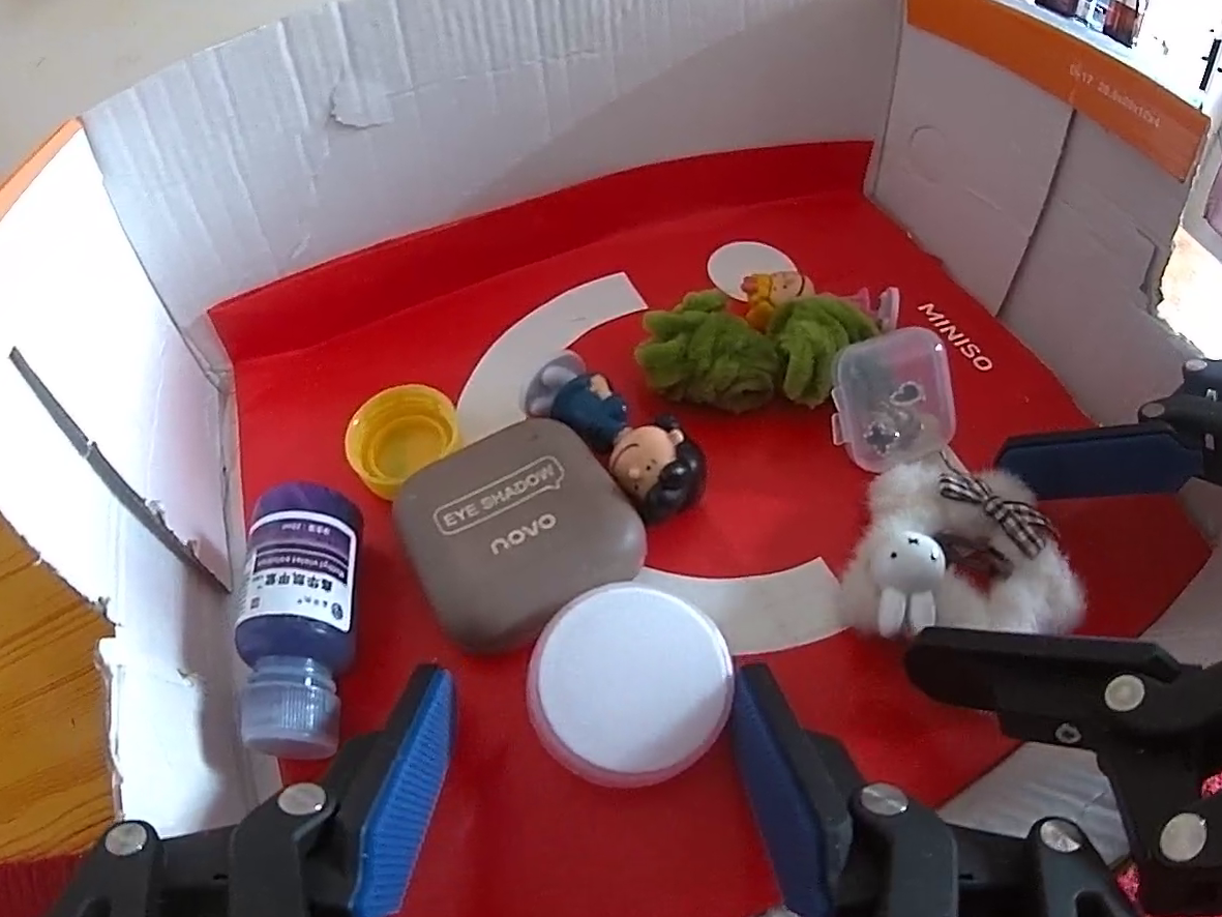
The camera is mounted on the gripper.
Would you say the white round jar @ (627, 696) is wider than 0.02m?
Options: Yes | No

Yes

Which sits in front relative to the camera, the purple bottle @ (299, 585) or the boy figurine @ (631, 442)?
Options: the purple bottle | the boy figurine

the purple bottle

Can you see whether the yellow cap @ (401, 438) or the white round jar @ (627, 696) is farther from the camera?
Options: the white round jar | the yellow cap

the yellow cap

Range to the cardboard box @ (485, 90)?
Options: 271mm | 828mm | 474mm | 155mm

155mm

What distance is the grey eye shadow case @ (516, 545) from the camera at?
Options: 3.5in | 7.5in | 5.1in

5.1in

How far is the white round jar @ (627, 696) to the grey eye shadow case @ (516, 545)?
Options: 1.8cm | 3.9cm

3.9cm

